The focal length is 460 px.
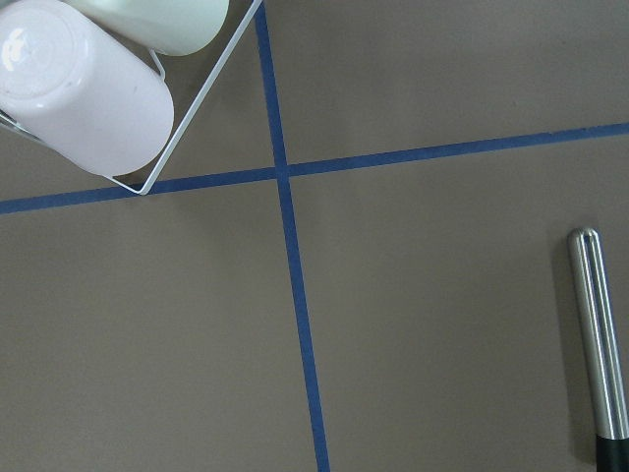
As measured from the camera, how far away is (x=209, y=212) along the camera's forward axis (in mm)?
371

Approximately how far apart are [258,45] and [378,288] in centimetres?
22.3

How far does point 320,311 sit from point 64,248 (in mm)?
210

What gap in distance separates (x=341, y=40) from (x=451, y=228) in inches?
7.17

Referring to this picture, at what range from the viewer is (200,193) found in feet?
1.215

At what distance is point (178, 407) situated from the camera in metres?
0.367

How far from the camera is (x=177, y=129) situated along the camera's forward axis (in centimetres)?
36.7

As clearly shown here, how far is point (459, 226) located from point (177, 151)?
242 millimetres

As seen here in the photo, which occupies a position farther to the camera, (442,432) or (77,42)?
(442,432)

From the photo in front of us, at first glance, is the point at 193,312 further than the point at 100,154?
Yes

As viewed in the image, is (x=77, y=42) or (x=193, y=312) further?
(x=193, y=312)

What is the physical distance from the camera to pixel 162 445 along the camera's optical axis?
1.200ft

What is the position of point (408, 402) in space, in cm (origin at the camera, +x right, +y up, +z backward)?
(7.8, -13.7, -38.2)

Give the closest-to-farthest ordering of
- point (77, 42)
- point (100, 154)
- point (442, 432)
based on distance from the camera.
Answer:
point (77, 42), point (100, 154), point (442, 432)

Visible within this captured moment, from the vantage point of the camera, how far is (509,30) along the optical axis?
0.392 m

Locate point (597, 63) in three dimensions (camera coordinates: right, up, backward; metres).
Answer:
(0.247, 0.154, -0.398)

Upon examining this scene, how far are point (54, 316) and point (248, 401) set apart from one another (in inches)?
6.60

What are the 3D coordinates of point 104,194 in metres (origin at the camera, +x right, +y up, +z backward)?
(-0.168, 0.035, -0.364)

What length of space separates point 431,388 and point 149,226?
0.879ft

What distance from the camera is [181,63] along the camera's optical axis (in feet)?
1.212

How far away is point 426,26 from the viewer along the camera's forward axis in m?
0.386

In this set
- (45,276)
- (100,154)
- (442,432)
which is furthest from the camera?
(442,432)

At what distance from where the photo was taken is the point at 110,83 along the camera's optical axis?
0.223m
